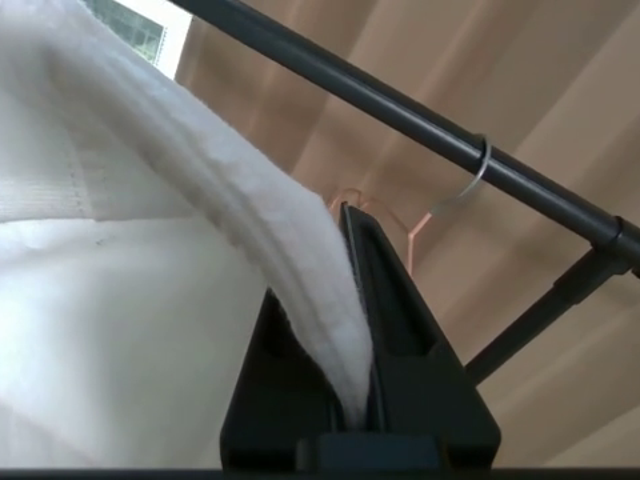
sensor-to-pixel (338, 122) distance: 56cm
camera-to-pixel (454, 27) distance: 49cm
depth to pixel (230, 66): 55cm
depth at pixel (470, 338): 67cm
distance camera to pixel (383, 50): 51cm
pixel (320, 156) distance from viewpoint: 58cm
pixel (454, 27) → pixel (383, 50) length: 8cm
